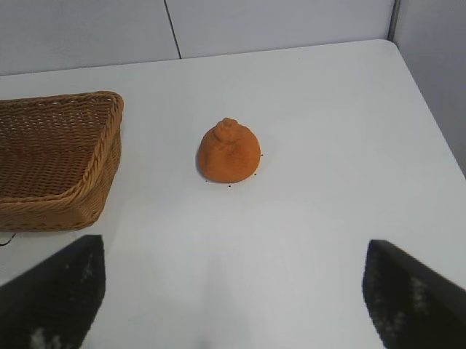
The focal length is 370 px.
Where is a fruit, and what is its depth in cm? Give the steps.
Pixel: (229, 153)
Edges: (217, 182), (243, 125)
Size in pixels = √((243 − 217)² + (182 − 125)²) = 63 px
True size ≈ 8.1 cm
Distance = focal length × true size / size in pixels = 370 × 8.1 / 63 = 47.6 cm
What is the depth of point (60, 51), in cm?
71.2
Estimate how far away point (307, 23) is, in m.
0.667
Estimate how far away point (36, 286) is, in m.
0.086
